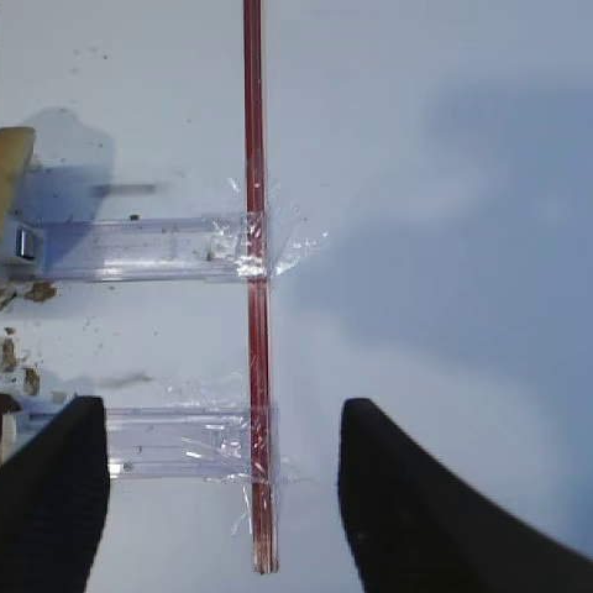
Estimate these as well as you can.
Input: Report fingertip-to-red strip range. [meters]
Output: 0.22
